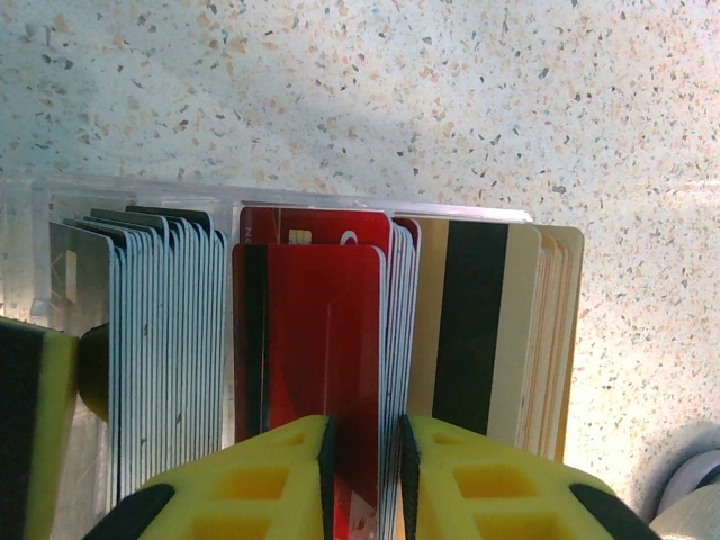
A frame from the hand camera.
From where the picture was taken, the spot at (269, 212) is about 9.8 cm away.
In the real scene, the spot at (92, 221) and the spot at (6, 208) are separated by 3.1 cm, point to point.
In this image, the depth of the spot at (442, 158) is roughly 16.1 cm.
In this photo, of the spot at (574, 178) and the spot at (92, 221), the more distant one is the spot at (574, 178).
The distance between the lens and the spot at (250, 459) is 7.2 cm.
A straight line from the spot at (250, 459) to the spot at (574, 178) would be 17.4 cm long.
The segment joining the spot at (269, 212) and the spot at (11, 270) has a length of 7.7 cm.
